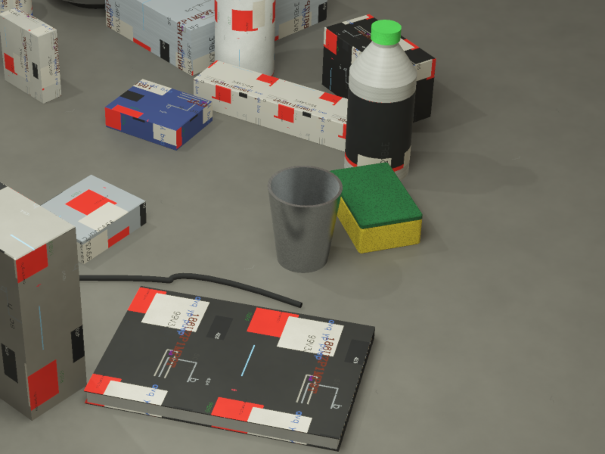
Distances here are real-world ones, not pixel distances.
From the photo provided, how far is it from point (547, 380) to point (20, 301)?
0.467 metres

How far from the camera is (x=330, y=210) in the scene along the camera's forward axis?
54.36 inches

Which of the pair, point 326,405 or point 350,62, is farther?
point 350,62

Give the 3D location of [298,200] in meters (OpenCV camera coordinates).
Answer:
(-0.004, -0.026, 1.437)

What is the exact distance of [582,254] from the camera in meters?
1.461

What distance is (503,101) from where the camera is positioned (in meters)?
1.702

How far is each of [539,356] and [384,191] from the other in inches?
9.73

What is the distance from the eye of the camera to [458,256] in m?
1.452

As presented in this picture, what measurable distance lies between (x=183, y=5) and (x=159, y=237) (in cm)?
38.7

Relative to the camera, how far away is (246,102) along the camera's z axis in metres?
1.633

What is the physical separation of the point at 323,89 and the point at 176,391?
559 millimetres

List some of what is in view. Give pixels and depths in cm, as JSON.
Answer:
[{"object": "bottle", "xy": [381, 102], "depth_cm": 149.3}]

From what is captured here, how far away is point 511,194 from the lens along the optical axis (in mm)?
1544

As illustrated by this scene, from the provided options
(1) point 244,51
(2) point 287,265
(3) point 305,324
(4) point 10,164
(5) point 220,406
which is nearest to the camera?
(5) point 220,406

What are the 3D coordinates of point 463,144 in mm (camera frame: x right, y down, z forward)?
(176, -90, 1621)

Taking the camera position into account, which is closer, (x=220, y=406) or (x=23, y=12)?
(x=220, y=406)

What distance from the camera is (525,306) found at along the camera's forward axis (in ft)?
4.561

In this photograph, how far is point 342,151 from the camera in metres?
1.603
